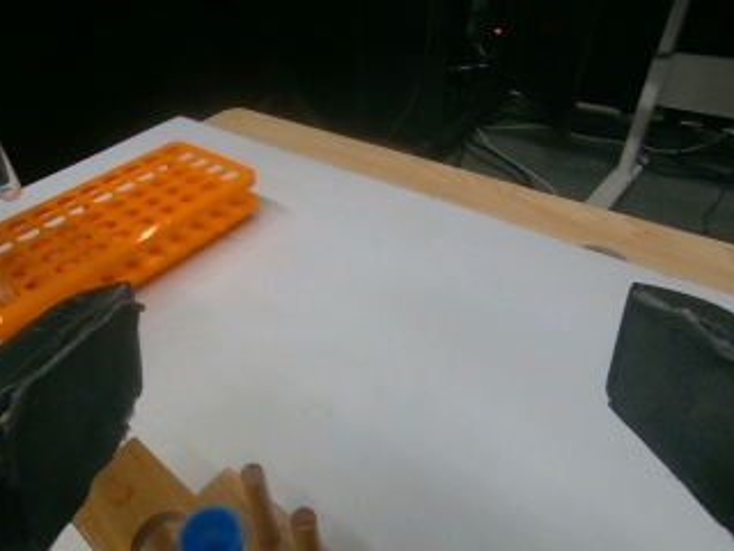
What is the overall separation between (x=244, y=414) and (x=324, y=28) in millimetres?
1504

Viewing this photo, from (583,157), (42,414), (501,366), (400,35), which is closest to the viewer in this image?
(42,414)

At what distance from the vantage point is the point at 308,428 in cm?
29.4

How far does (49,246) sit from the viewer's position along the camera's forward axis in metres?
0.364

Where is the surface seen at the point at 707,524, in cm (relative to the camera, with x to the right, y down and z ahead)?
(16.2, 11.9, 25.3)

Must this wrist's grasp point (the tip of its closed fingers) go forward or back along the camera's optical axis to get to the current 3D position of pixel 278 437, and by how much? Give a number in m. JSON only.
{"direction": "forward", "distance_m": 0.177}

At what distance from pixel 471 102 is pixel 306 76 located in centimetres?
63.8

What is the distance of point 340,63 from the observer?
1594 millimetres

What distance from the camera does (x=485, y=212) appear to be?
1.635 feet

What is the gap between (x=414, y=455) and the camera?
281 millimetres

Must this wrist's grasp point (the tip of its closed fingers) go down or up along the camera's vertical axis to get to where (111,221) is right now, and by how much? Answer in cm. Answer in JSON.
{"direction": "up", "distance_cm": 5.0}

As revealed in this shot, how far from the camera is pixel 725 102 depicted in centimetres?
144.5

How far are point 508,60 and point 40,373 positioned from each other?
2.221m

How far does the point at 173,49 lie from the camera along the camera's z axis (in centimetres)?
133.2

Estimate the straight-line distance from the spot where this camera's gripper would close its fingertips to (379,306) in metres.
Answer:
0.260

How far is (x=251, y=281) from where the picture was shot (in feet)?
1.307

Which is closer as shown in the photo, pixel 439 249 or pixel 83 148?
pixel 439 249

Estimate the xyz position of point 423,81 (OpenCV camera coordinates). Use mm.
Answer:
(174, -611, 1589)

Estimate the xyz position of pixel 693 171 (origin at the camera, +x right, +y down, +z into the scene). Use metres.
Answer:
(1.060, -0.341, 1.714)

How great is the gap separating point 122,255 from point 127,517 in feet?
0.777

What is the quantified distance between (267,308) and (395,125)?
141.0 cm

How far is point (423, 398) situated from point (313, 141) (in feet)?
1.368

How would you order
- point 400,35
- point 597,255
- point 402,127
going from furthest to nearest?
point 402,127 → point 400,35 → point 597,255

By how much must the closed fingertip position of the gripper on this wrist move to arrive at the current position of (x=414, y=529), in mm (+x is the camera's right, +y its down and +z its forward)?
(24, 120, 138)

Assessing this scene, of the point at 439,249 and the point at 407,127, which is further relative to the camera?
the point at 407,127

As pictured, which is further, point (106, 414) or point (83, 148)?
point (83, 148)

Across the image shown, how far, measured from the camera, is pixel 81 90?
1.128 metres
